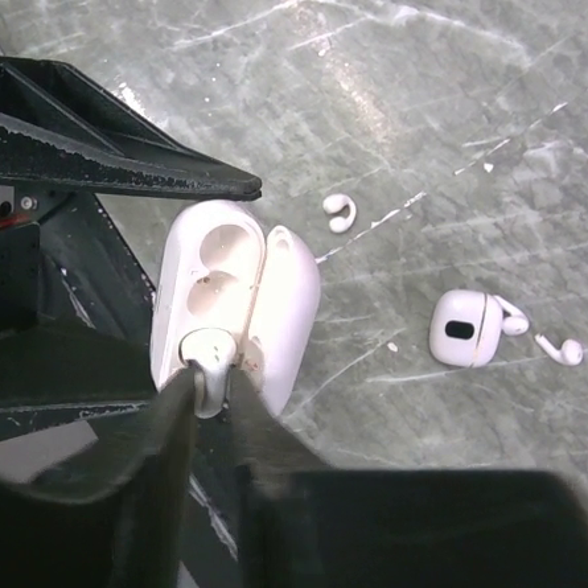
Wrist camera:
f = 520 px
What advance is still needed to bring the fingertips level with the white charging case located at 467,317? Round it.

About 15 centimetres.

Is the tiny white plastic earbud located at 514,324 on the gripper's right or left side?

Right.

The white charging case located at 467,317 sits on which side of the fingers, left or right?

Right.

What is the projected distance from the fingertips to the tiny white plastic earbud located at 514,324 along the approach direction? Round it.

About 15 centimetres.

